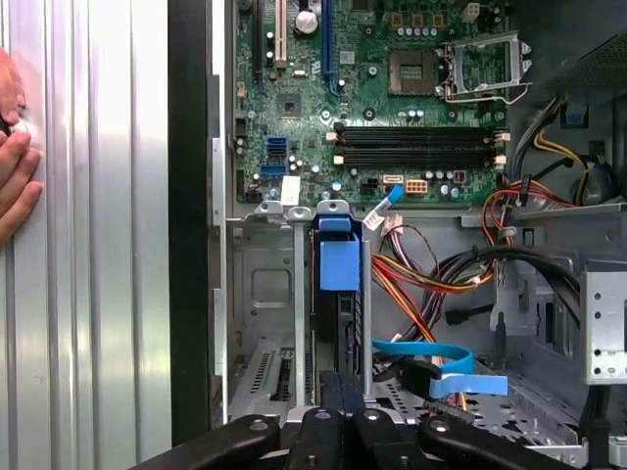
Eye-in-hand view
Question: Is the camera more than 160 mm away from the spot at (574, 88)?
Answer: Yes

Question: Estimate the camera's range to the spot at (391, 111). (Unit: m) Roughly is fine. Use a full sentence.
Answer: Looking through the camera, the spot at (391, 111) is about 0.35 m away.

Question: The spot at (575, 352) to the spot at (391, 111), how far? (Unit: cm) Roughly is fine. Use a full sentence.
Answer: Measured in 3D, the distance from the spot at (575, 352) to the spot at (391, 111) is 24 cm.

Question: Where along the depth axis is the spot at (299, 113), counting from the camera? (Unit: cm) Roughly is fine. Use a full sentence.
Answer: From the viewpoint of this photo, the spot at (299, 113) is 35 cm away.

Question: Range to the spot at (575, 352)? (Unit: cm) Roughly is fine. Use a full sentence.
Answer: From the viewpoint of this photo, the spot at (575, 352) is 26 cm away.

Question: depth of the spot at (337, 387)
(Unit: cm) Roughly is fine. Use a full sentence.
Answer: Relative to the camera, the spot at (337, 387) sits at a depth of 14 cm.

